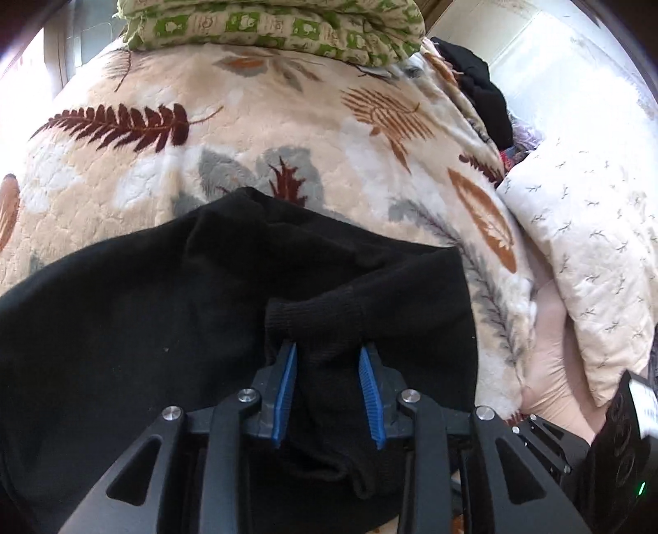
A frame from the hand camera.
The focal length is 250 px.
Input: Tell me the distance from the camera to the surface at (499, 164).
Output: roughly 0.326 m
Input: Locate the leaf-print blanket and estimate the distance from the camera (metres).
Output: (246, 143), 0.165 m
Input: How far back from the lens is the ribbed cuff?
Output: roughly 0.112 m
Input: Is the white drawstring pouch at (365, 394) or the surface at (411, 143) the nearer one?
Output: The camera can't see the white drawstring pouch from here.
